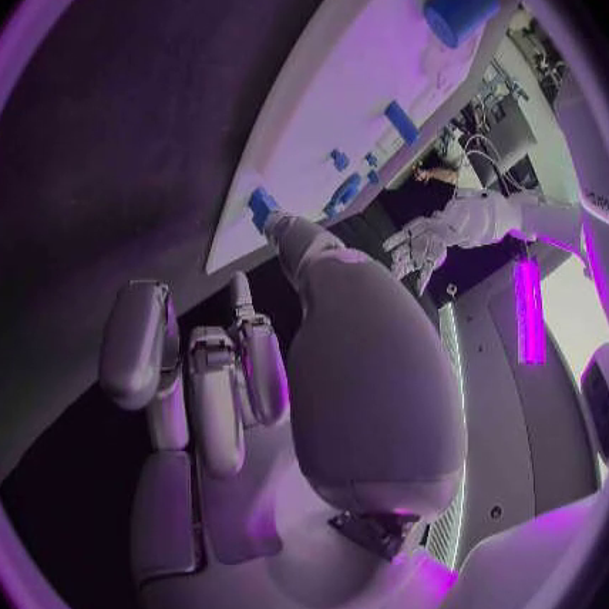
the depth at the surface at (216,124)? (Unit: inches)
3.0 inches

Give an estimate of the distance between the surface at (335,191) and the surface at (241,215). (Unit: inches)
7.5 inches

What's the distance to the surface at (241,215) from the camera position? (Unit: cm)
15.2 centimeters

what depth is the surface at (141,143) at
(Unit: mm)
52 millimeters

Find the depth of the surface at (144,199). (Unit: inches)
2.9 inches

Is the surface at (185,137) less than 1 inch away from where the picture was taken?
Nope

